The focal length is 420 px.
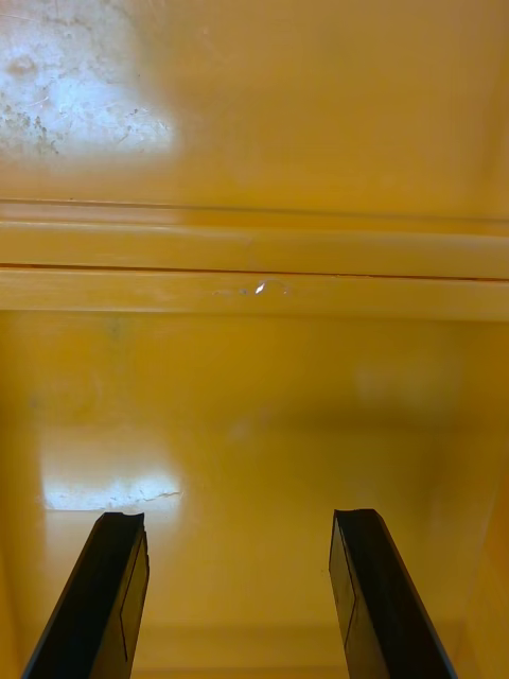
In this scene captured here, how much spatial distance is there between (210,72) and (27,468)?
0.750 ft

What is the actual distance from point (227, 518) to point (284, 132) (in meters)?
0.21

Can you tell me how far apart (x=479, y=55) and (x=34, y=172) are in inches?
8.24

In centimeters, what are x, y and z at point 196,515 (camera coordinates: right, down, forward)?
(-2.8, 11.1, 24.9)

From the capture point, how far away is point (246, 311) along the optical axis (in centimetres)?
14.8

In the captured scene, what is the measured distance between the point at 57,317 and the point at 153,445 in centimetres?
8.6

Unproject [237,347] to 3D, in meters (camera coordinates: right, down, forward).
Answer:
(-0.004, 0.010, 0.219)

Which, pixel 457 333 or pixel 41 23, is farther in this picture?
pixel 457 333

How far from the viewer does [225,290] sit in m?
0.15

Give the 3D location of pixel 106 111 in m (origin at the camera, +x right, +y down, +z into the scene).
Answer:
(-0.062, -0.098, 0.186)

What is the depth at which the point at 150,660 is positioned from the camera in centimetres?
28.1

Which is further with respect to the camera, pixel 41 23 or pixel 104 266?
pixel 41 23

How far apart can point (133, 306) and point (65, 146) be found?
3.80 inches

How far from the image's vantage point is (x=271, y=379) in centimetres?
22.5

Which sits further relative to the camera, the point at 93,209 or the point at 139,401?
the point at 139,401

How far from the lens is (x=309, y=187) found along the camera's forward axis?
19.8 centimetres

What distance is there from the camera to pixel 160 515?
248 millimetres

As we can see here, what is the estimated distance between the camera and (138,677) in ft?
0.93

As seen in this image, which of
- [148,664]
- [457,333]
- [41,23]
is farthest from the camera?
[148,664]

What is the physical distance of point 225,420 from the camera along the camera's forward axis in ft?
0.76

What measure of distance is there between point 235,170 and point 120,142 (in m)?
0.05

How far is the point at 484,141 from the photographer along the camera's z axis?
0.20 m

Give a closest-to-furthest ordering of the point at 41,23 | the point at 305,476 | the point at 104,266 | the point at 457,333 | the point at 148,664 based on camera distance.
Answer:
the point at 104,266
the point at 41,23
the point at 457,333
the point at 305,476
the point at 148,664
